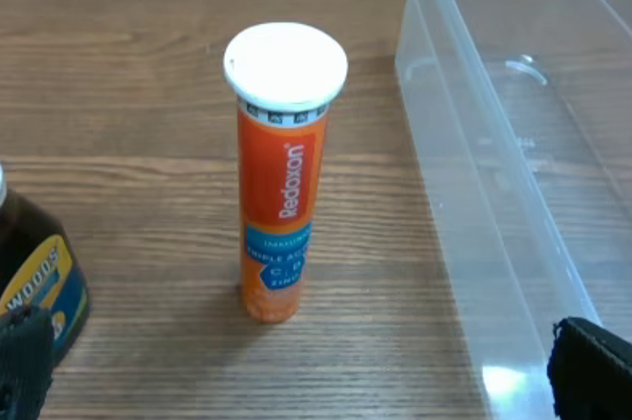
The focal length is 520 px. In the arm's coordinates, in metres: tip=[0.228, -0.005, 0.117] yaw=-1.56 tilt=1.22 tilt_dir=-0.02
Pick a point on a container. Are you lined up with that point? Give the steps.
Container: pixel (603, 230)
Spot straight below the gripper: below the image
Error right in the image ≈ 0.177 m
Error up in the image ≈ 0.124 m
Image right, in the arm's axes = (cos(yaw), sin(yaw)) = (cos(-1.56), sin(-1.56)) = (0.011, -1.000)
Image up, in the arm's axes = (-sin(yaw), cos(yaw)) = (1.000, 0.011)
Move = error right × image right + error up × image up = 0.177 × (0.011, -1.000) + 0.124 × (1.000, 0.011) = (0.126, -0.176) m
Target = tip + move = (0.228, -0.005) + (0.126, -0.176) = (0.354, -0.181) m
Length of the move = √(0.126² + (-0.176)²) = 0.216 m
Lined up (within 0.02 m)? 0.216 ≥ 0.02, so no
